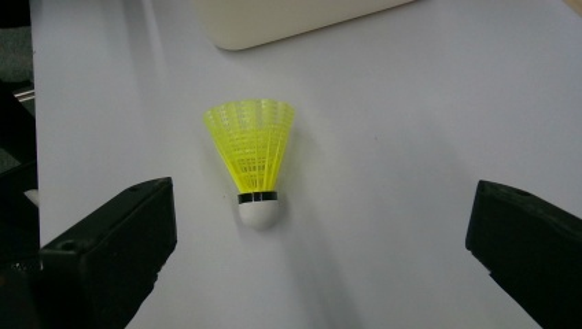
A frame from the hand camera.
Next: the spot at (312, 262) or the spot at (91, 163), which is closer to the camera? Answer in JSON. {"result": "spot at (312, 262)"}
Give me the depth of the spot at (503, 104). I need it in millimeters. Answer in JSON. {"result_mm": 244}
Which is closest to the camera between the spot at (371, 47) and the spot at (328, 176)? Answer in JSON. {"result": "spot at (328, 176)"}
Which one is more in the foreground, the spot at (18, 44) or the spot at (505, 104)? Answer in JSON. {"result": "spot at (505, 104)"}
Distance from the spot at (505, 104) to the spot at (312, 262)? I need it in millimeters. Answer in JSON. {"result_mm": 205}
